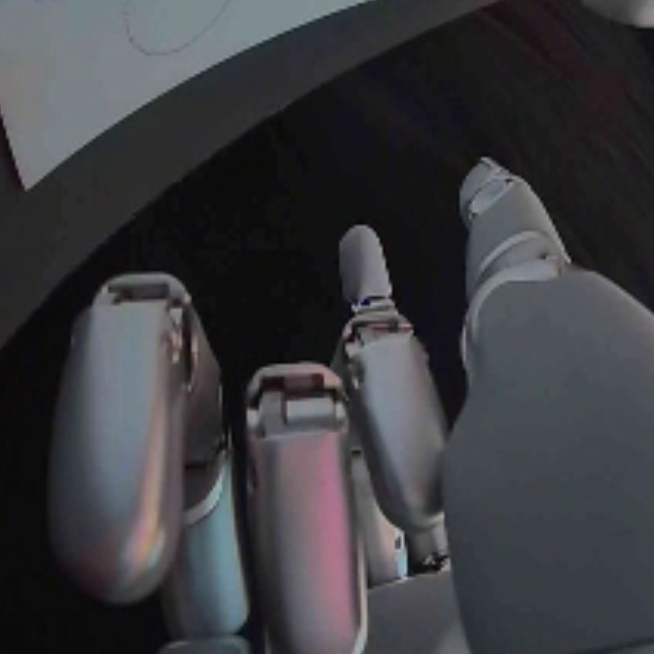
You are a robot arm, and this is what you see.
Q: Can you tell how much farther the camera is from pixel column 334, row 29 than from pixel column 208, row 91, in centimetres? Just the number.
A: 5.9
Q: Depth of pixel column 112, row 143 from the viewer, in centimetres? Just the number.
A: 22.7
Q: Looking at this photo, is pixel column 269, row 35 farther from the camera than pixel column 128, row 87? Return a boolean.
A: True
